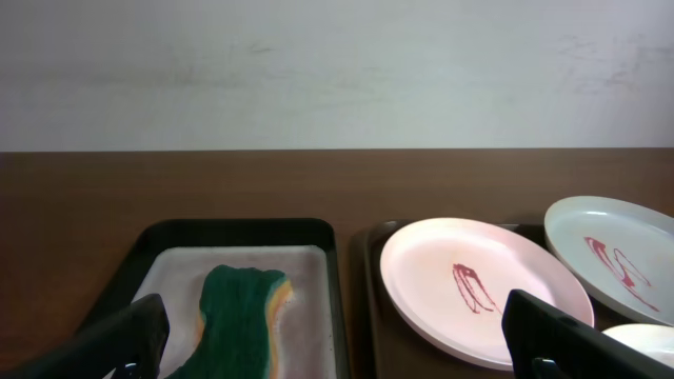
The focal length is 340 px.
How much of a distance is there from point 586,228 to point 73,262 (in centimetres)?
57.2

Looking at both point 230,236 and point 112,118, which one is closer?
point 230,236

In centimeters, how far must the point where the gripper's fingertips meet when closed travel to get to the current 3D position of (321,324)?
20.8

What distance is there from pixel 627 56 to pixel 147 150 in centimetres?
88.5

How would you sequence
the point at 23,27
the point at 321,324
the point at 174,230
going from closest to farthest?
the point at 321,324, the point at 174,230, the point at 23,27

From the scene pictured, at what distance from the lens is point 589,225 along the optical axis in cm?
40.9

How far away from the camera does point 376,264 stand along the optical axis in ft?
1.190

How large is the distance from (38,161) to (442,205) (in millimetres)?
632

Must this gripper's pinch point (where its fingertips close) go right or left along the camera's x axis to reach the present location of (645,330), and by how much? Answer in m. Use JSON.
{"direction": "right", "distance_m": 0.252}

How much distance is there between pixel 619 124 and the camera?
69.1 cm

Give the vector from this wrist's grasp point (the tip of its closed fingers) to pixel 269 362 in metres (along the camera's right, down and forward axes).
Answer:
(-0.046, 0.084, 0.137)

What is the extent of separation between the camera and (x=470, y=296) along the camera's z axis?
0.326 m

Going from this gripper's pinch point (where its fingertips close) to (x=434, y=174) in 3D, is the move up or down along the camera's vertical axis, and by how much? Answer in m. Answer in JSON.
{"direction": "up", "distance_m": 0.060}

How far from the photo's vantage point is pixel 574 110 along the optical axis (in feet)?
2.179

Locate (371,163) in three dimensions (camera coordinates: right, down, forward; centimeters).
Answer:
(5.7, -4.6, 59.0)

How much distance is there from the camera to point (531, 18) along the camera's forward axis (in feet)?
1.875

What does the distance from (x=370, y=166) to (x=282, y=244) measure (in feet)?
0.852

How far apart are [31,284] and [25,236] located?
0.094 m

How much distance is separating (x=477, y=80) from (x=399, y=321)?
1.588ft

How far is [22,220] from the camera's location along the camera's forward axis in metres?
0.405

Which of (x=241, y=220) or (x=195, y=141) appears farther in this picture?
(x=195, y=141)

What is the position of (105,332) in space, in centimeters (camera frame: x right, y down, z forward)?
(-4.9, 3.0, 7.2)

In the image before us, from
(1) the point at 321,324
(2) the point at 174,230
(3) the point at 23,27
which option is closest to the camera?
(1) the point at 321,324

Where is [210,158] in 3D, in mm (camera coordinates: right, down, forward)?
(-218, -54, 582)

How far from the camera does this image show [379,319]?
30.0 centimetres

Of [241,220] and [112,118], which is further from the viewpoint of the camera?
[112,118]

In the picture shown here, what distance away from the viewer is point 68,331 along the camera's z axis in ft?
0.914
